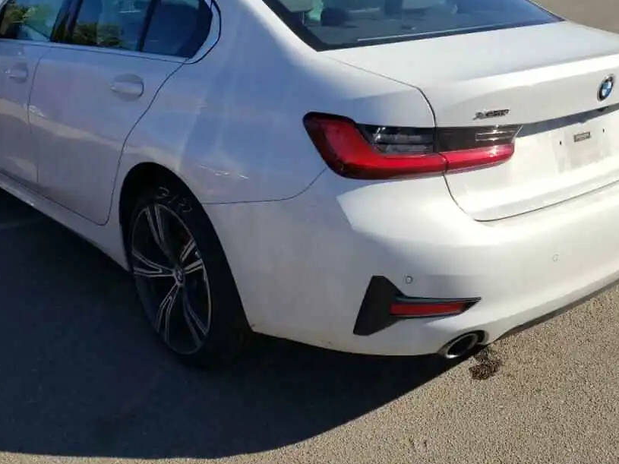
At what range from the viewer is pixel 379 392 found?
317 cm

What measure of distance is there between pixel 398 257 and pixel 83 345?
1674 mm

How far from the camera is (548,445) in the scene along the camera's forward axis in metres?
2.85

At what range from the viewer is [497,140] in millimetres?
2520

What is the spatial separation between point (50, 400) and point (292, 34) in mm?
1627

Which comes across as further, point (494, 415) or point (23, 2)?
point (23, 2)

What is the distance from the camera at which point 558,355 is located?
3.40m

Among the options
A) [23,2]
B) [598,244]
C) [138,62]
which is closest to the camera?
[598,244]

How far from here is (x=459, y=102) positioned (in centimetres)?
242

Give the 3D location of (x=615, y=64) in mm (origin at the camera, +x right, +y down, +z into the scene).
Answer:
(1035, -566, 2807)

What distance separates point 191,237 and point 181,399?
0.61 meters

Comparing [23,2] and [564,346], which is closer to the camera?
[564,346]

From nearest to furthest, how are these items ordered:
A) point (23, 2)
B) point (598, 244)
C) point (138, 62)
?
point (598, 244), point (138, 62), point (23, 2)

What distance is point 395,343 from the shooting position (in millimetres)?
2614

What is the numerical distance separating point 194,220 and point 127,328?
0.92 metres

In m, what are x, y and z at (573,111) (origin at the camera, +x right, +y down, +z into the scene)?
(0.85, -0.39, 2.68)

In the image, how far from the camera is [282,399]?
314cm

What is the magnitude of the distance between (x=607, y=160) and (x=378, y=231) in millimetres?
958

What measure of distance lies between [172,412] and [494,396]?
1.19m

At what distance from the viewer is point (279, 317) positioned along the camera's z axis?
9.05ft

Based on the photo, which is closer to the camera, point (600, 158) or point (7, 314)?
point (600, 158)

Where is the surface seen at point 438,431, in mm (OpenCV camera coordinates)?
(448, 692, 2935)

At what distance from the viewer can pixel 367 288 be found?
2497 mm
